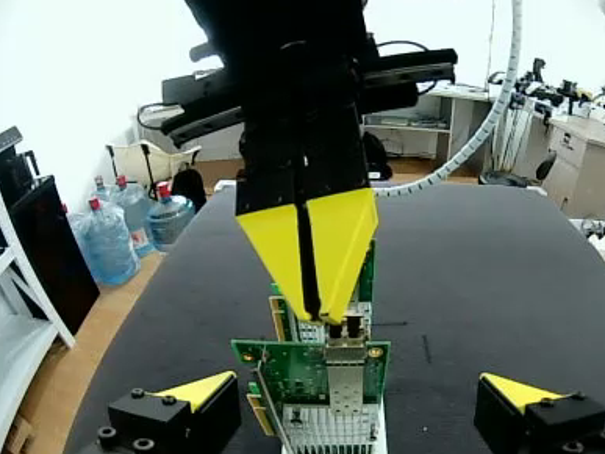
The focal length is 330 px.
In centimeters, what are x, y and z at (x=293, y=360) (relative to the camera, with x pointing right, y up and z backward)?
(-0.5, -5.7, -13.3)

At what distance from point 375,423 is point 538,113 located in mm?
2271

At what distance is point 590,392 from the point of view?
0.19 meters

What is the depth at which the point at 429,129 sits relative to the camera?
240.1 centimetres

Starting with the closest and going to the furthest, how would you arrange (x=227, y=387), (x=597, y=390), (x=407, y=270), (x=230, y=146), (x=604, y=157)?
(x=227, y=387) → (x=597, y=390) → (x=407, y=270) → (x=604, y=157) → (x=230, y=146)

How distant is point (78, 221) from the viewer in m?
1.53

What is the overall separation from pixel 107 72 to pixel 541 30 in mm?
3542

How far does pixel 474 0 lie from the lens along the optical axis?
2.07m

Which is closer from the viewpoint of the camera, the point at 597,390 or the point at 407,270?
the point at 597,390

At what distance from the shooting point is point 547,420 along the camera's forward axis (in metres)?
0.05

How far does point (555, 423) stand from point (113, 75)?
2849 mm

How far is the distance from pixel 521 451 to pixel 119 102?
9.388ft

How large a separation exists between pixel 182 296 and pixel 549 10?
3.32m

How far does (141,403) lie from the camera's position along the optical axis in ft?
0.23

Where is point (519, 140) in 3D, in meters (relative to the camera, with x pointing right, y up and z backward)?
(1.510, 0.665, -1.918)

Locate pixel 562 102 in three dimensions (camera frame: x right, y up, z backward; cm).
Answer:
(155.3, 83.7, -146.7)

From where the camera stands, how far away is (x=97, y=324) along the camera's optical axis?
4.550 ft

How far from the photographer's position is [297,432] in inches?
6.45

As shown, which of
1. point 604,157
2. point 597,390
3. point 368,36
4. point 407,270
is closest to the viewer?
point 368,36

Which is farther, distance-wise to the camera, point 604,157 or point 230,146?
point 230,146

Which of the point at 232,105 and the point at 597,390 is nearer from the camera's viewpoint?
the point at 232,105

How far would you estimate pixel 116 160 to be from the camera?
193.8 cm

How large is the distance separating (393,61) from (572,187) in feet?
6.46
